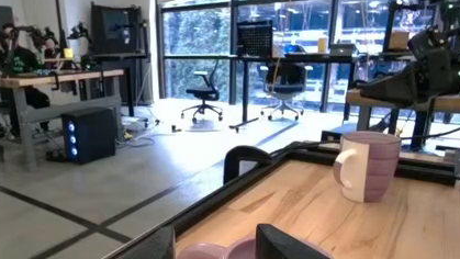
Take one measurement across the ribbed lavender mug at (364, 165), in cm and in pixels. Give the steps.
Physical span ≈ 9.2 cm
Edges: (336, 159), (394, 172)
Apparent span = √((394 − 336)² + (172 − 159)²) = 59 px
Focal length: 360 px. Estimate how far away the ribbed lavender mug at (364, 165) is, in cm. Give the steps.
Distance = focal length × physical span ÷ apparent span = 360 × 9.2 ÷ 59 = 56.1 cm
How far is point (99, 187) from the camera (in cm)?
279.6
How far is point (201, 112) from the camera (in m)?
4.921
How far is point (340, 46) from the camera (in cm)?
363.6
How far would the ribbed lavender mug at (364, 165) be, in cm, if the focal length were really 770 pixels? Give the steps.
Distance = focal length × physical span ÷ apparent span = 770 × 9.2 ÷ 59 = 120.1 cm
